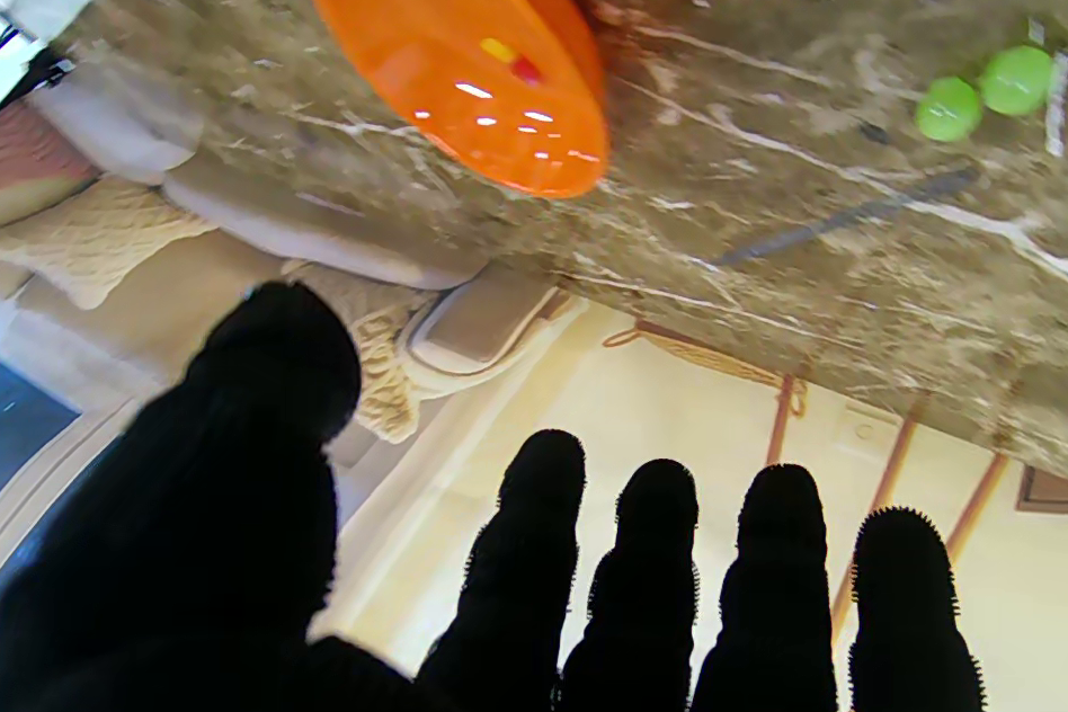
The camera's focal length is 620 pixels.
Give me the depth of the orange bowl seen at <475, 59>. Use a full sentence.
The estimated depth of the orange bowl seen at <475, 59> from the camera is 294 millimetres.

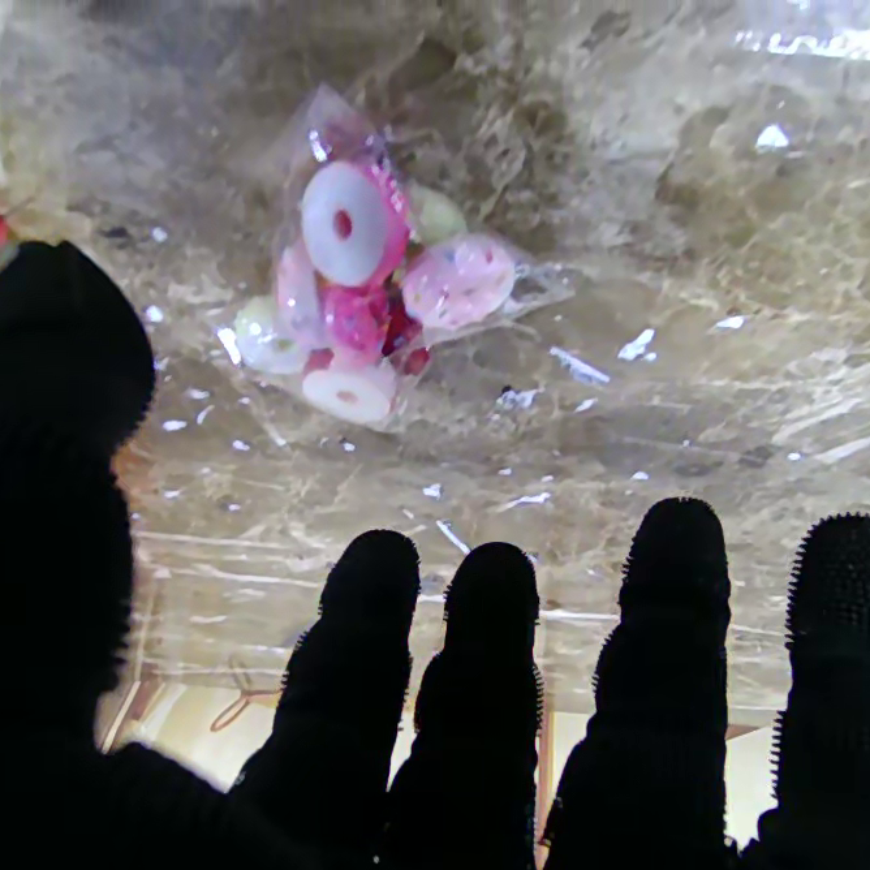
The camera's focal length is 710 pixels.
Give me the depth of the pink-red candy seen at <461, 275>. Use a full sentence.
The estimated depth of the pink-red candy seen at <461, 275> from the camera is 147 millimetres.

